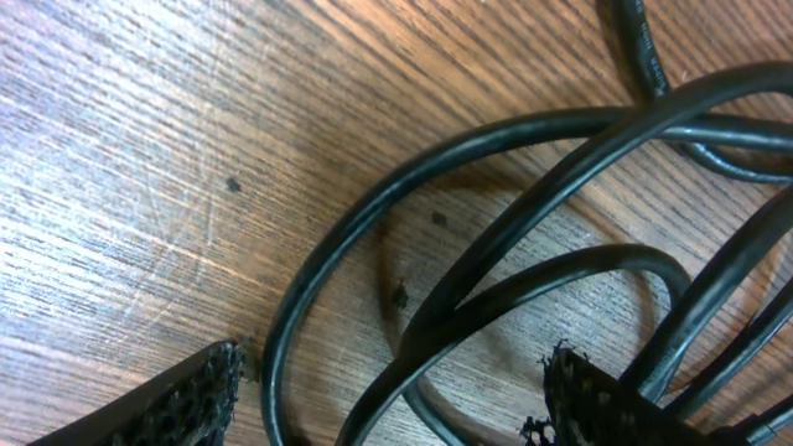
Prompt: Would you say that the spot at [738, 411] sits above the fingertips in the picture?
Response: no

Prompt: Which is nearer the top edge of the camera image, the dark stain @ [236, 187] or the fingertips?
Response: the dark stain @ [236, 187]

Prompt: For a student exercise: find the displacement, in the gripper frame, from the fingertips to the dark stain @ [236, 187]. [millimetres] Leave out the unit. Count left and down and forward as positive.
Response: [+34, -41, +10]

